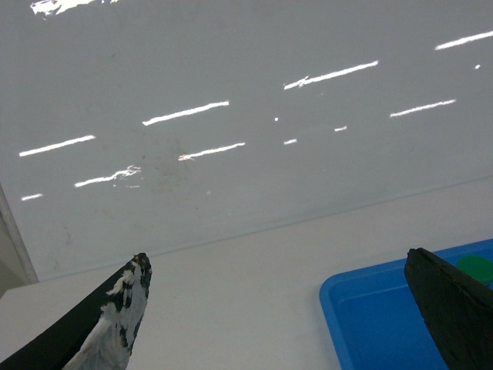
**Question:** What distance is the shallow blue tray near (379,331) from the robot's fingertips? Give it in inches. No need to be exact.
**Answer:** 14

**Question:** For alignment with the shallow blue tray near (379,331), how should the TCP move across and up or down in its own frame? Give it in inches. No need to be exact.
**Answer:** right by 6 / down by 11

